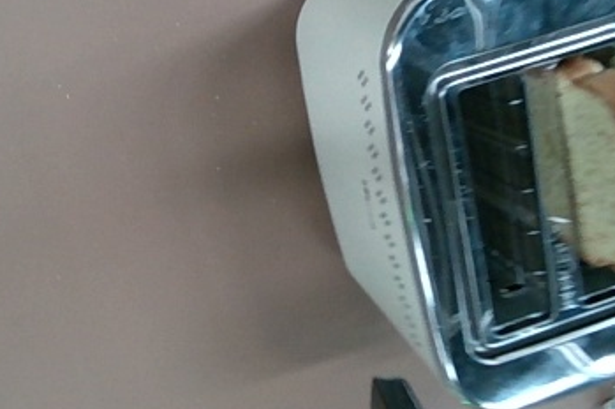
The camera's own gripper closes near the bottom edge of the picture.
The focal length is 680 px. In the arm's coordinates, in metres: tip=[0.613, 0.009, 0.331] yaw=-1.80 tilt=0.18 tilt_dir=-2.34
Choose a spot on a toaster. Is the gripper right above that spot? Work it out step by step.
Toaster: pixel (418, 43)
Where the gripper would land: (130, 133)
Error right in the picture ≈ 0.129 m
Error up in the picture ≈ 0.071 m
Picture right, in the arm's axes = (cos(yaw), sin(yaw)) = (cos(-1.80), sin(-1.80)) = (-0.227, -0.974)
Picture up, in the arm's axes = (-sin(yaw), cos(yaw)) = (0.974, -0.227)
Move = error right × picture right + error up × picture up = 0.129 × (-0.227, -0.974) + 0.071 × (0.974, -0.227) = (0.040, -0.142) m
Goal = tip + move = (0.613, 0.009) + (0.040, -0.142) = (0.653, -0.133) m
Length of the move = √(0.040² + (-0.142)²) = 0.148 m
Lined up (within 0.02 m)? 0.148 ≥ 0.02, so no
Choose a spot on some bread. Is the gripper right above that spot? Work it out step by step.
Bread: pixel (598, 127)
Where the gripper would land: (130, 133)
Error right in the picture ≈ 0.208 m
Error up in the picture ≈ 0.033 m
Picture right, in the arm's axes = (cos(yaw), sin(yaw)) = (cos(-1.80), sin(-1.80)) = (-0.227, -0.974)
Picture up, in the arm's axes = (-sin(yaw), cos(yaw)) = (0.974, -0.227)
Move = error right × picture right + error up × picture up = 0.208 × (-0.227, -0.974) + 0.033 × (0.974, -0.227) = (-0.015, -0.210) m
Goal = tip + move = (0.613, 0.009) + (-0.015, -0.210) = (0.598, -0.201) m
Length of the move = √((-0.015)² + (-0.210)²) = 0.211 m
Lined up (within 0.02 m)? 0.211 ≥ 0.02, so no
